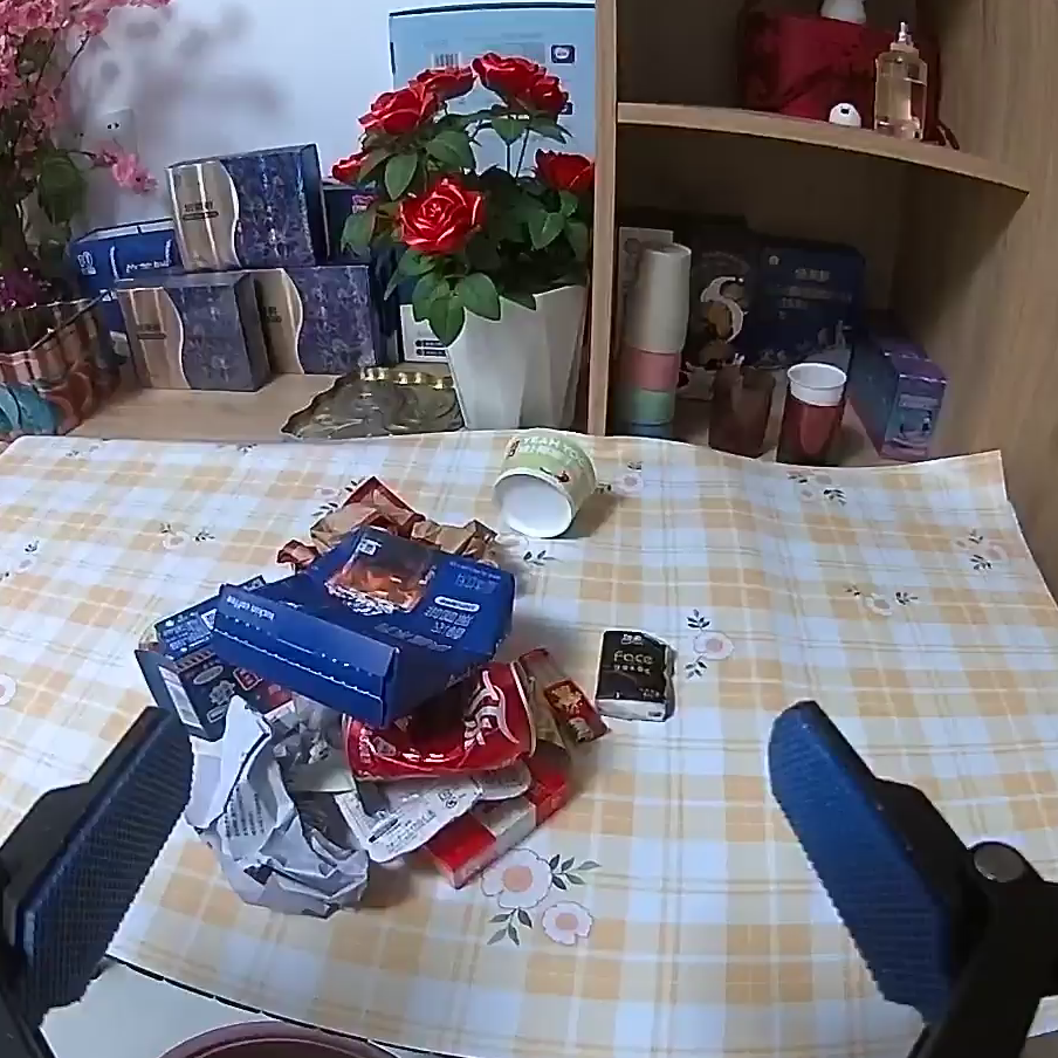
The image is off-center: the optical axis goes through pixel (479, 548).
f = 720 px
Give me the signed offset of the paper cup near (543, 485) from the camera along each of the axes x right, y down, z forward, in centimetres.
(5.0, -2.4, 59.4)
